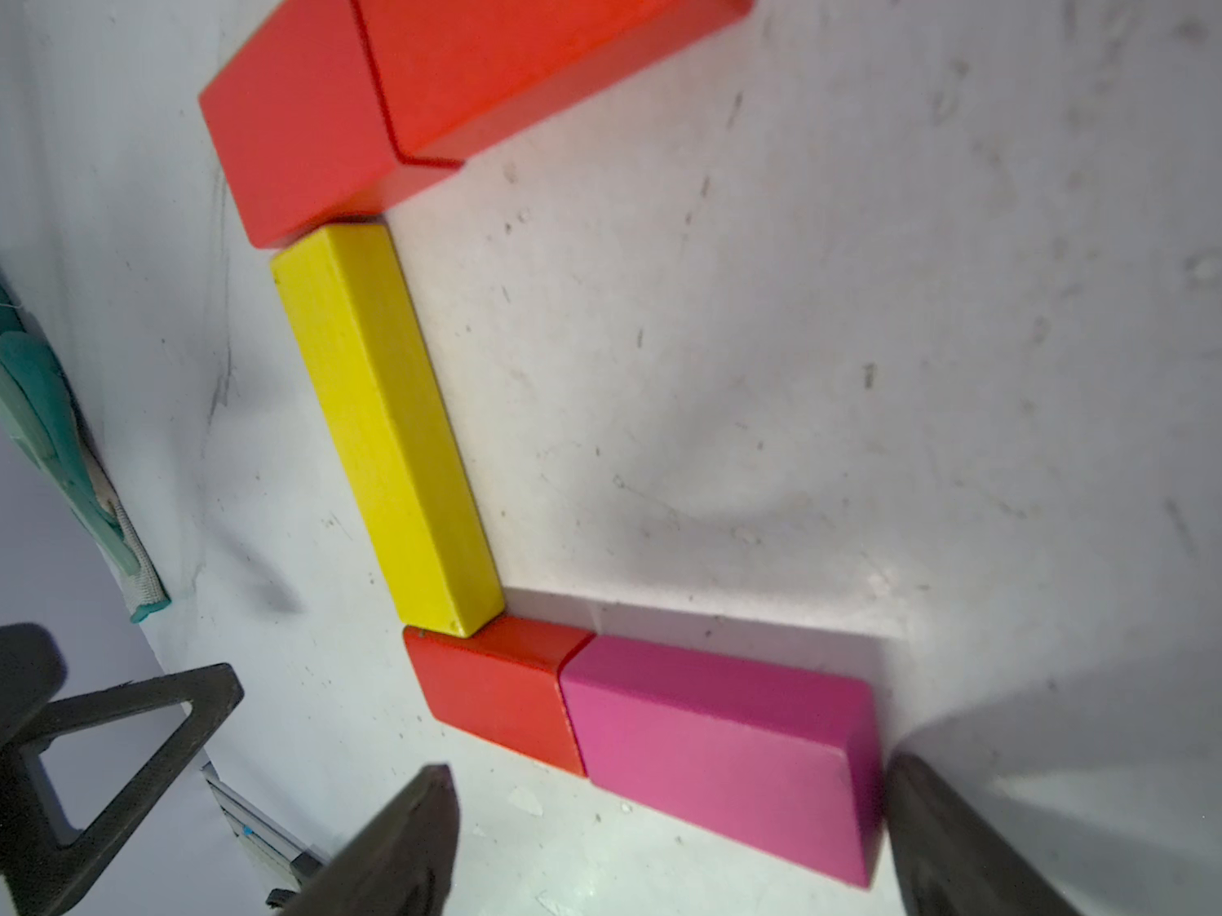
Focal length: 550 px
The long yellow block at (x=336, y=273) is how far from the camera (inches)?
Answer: Estimated at 4.4in.
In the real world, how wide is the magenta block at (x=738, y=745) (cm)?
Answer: Probably around 3.1cm.
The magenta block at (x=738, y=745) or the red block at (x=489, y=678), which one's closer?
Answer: It's the magenta block.
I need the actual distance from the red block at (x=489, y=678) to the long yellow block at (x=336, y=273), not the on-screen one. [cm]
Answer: Roughly 8.9cm.
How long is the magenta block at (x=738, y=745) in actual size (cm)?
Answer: Somewhere around 6.2cm.
